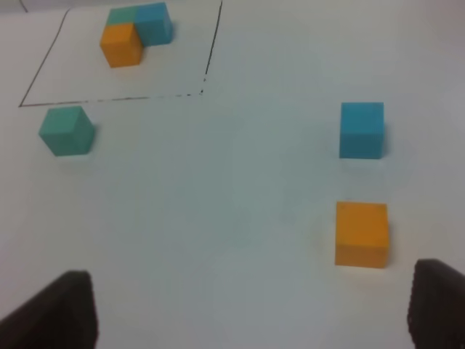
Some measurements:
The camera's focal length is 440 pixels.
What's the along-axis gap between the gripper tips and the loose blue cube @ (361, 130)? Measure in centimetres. 29.6
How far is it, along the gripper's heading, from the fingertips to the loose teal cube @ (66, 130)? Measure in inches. 14.3
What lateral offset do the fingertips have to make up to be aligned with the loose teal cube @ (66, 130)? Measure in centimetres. 17.0 to the left
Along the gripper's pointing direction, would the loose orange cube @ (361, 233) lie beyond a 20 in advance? No
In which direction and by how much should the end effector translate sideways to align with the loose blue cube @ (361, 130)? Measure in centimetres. 12.6 to the right
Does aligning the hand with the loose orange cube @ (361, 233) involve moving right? Yes
